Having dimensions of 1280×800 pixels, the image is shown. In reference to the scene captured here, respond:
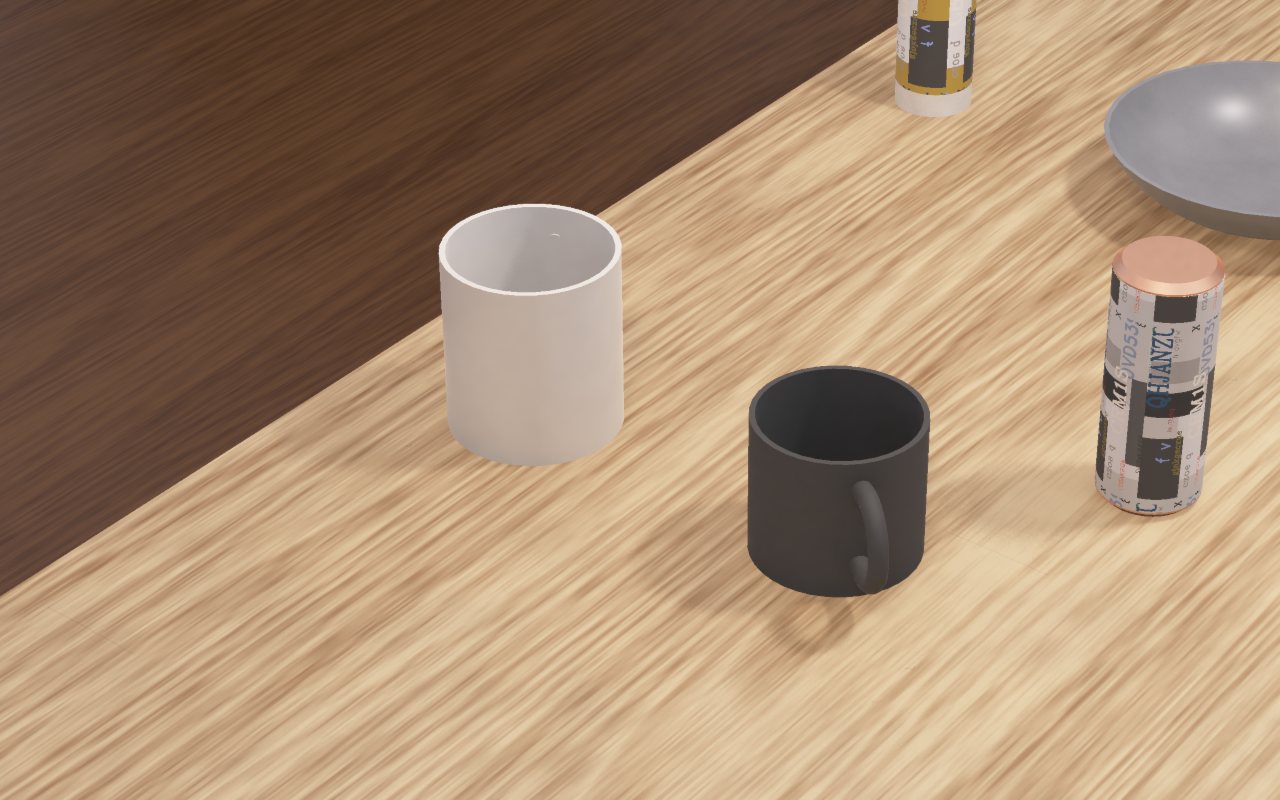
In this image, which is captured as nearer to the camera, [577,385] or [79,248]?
[577,385]

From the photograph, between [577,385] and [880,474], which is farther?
[577,385]

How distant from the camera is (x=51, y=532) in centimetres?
293.9

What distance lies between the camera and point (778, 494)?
1451mm

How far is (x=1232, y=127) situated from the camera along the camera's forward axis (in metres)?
1.84

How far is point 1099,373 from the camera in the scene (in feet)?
5.36

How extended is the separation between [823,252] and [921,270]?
0.06m

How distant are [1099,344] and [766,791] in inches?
16.31

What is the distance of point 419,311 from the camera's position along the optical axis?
3.27 meters

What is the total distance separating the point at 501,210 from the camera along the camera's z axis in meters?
1.58

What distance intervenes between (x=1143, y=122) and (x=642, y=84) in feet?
6.33

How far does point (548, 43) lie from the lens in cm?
380.5

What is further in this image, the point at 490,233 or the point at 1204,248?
the point at 490,233

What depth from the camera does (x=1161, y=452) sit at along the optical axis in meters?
1.50

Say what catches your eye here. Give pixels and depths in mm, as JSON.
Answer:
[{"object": "mug", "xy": [837, 502], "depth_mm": 1439}]

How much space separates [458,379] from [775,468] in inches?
7.79

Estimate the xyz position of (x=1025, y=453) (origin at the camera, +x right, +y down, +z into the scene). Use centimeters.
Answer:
(19.6, 2.7, 157.0)

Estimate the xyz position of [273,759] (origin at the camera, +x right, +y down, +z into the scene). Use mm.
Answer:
(-163, 160, 1372)
